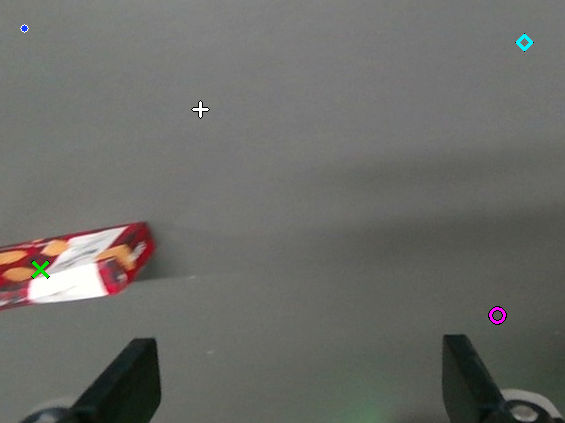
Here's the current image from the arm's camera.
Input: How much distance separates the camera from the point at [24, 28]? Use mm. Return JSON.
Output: {"estimate_mm": 556}
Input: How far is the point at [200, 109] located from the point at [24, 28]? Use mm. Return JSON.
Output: {"estimate_mm": 208}
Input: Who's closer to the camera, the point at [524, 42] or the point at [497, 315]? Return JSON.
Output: {"estimate": "point at [524, 42]"}
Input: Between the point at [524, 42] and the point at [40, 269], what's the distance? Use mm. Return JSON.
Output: {"estimate_mm": 586}
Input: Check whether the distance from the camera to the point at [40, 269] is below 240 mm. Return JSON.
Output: {"estimate": false}
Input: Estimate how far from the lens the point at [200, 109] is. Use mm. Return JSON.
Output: {"estimate_mm": 569}
